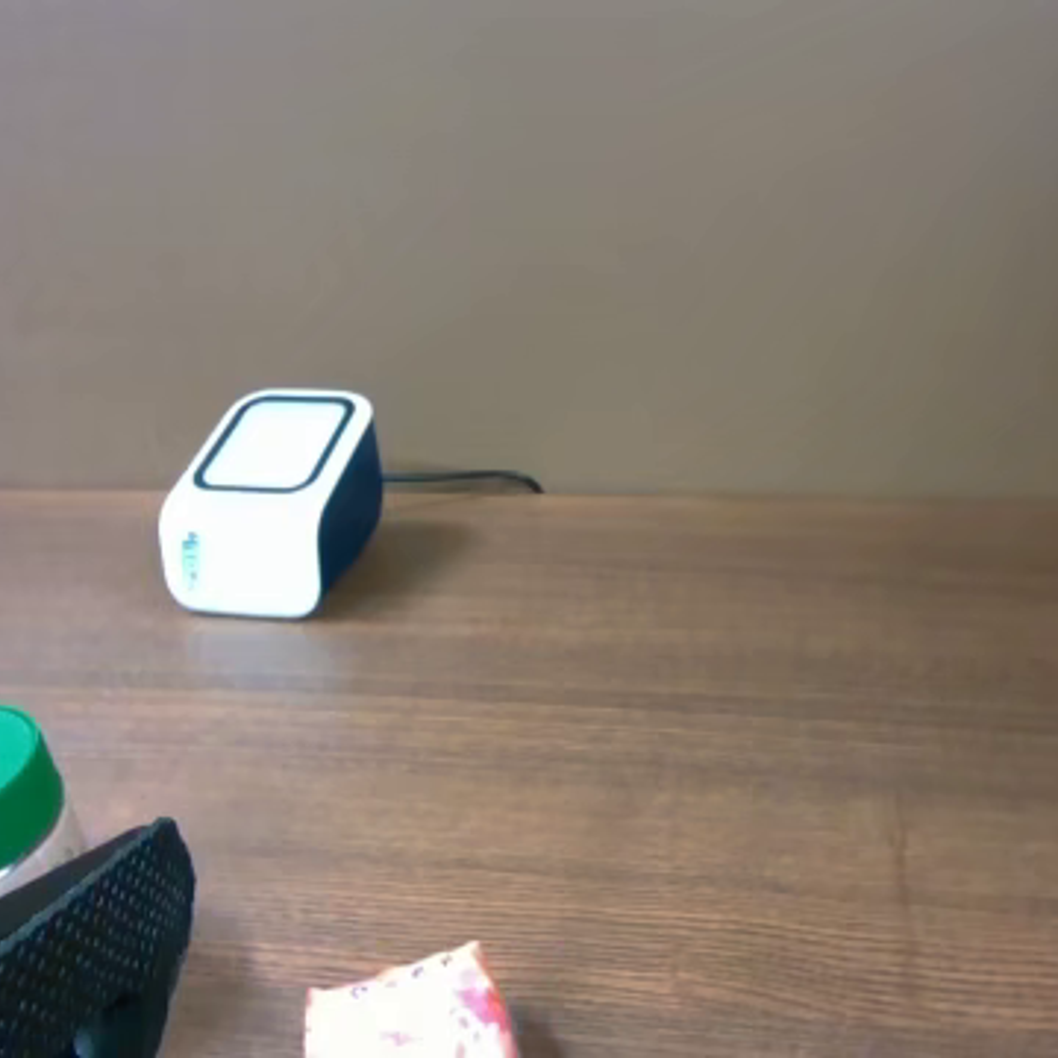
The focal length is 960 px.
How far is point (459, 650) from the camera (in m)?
0.473
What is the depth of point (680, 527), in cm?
59.0
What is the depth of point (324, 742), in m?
0.411
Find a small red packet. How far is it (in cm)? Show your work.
Position in the image: (427, 1012)
Edges: (310, 1000), (501, 1000)
Span in the image = 501 - 310 = 191 px
Actual span ≈ 5.2 cm
Distance from the camera = focal length × actual span / span in the image = 960 × 5.2 / 191 = 26.1 cm
